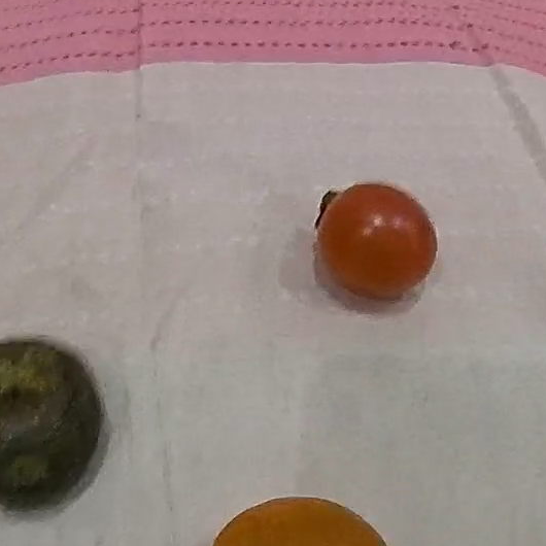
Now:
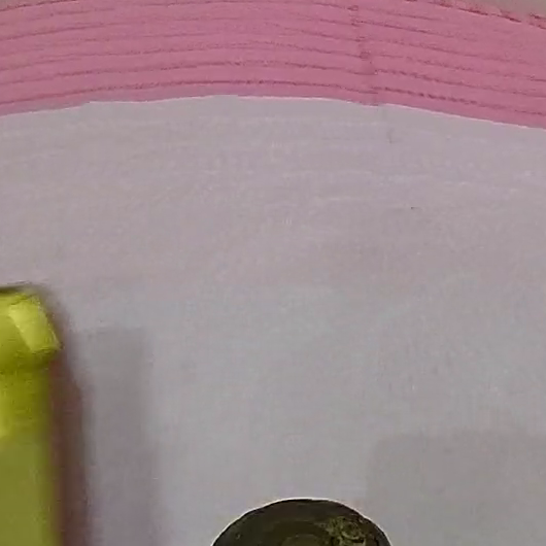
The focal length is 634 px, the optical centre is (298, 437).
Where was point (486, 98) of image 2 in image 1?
[302, 35]
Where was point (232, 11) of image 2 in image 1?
out of view
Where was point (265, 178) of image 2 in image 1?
out of view
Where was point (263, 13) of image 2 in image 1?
out of view
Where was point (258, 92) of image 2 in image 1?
out of view
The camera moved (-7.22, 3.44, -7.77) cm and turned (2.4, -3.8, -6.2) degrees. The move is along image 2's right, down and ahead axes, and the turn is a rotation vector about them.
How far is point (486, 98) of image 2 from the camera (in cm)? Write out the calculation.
Same point in image 1: (302, 35)
Lens distortion: too large to triangulate
Estimated depth ≈ 31.4 cm
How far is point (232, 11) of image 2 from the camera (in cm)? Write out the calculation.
Same point in image 1: out of view, so can't triangulate
Estimated depth ≈ 33.6 cm
